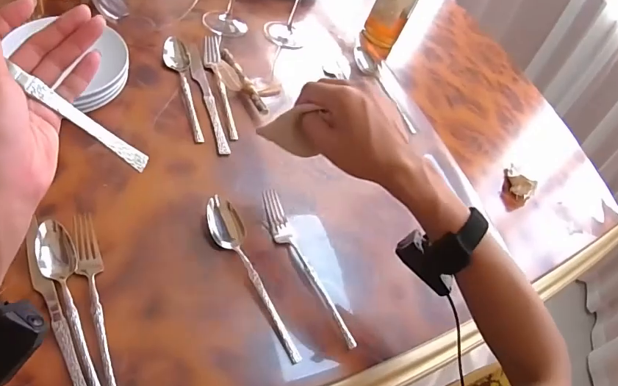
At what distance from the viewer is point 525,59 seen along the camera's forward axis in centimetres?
247.3

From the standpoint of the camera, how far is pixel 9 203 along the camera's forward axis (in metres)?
0.213

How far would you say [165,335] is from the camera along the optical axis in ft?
1.268

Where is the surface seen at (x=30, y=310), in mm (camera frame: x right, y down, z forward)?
(-162, 72, 226)

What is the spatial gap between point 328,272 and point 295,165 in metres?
0.153

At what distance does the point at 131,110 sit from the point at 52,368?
342 mm

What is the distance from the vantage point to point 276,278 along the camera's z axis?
470 millimetres

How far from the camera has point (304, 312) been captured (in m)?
0.457

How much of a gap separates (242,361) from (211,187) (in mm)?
203

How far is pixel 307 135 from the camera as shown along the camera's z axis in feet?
1.416

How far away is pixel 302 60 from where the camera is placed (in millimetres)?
734

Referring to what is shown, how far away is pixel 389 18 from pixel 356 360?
635 mm

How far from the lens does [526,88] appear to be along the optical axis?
108.2 cm

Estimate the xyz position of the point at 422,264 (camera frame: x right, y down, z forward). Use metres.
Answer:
(0.115, 0.069, 0.438)

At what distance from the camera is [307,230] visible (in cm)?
51.7

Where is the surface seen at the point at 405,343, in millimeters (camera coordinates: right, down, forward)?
(117, 169, 493)

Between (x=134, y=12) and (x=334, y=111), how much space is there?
1.559ft
